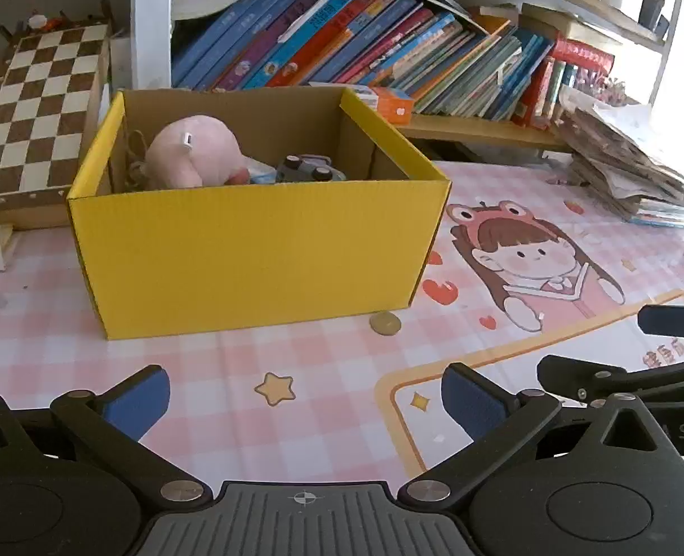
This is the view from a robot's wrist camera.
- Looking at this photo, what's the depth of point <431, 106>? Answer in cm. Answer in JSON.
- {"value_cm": 63.7}
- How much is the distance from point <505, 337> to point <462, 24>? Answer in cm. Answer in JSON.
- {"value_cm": 51.9}
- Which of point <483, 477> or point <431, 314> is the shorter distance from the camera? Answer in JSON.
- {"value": "point <483, 477>"}
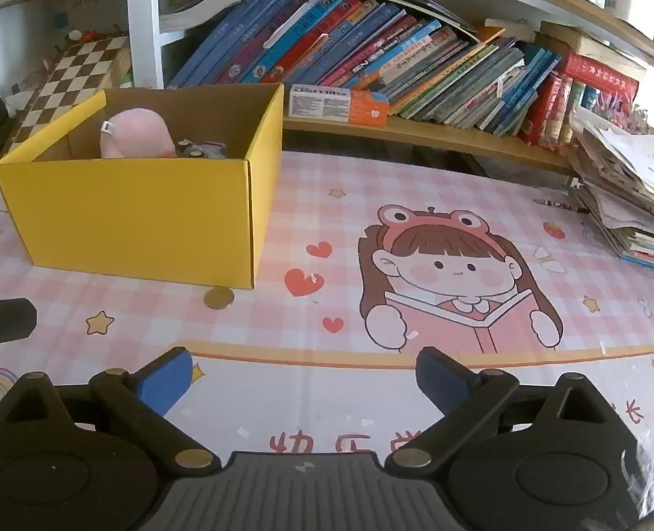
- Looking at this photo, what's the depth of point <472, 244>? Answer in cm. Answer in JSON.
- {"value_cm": 39.3}
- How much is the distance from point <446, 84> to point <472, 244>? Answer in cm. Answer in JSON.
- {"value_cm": 29.9}
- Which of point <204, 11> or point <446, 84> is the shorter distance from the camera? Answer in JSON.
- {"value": "point <204, 11>"}
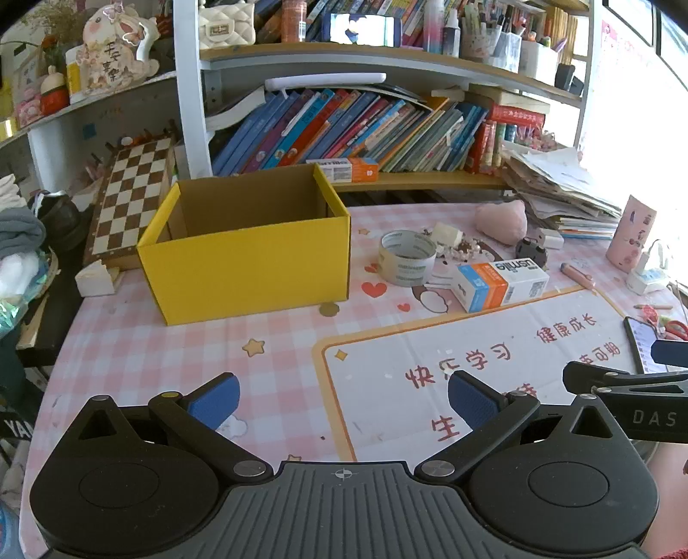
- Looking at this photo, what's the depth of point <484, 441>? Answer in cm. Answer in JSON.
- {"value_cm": 6.7}
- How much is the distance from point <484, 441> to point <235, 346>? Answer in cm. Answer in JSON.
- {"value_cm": 32.2}
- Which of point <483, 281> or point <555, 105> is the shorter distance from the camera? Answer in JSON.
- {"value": "point <483, 281>"}
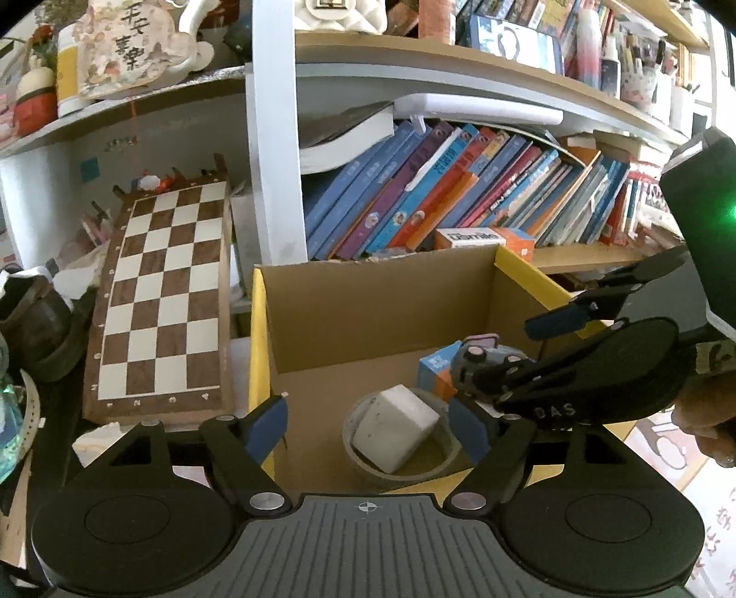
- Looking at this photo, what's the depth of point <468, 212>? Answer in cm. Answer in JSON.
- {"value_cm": 47.4}
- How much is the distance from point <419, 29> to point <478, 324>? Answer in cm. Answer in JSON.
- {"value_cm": 35.6}
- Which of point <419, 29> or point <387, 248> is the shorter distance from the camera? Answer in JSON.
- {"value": "point <419, 29>"}
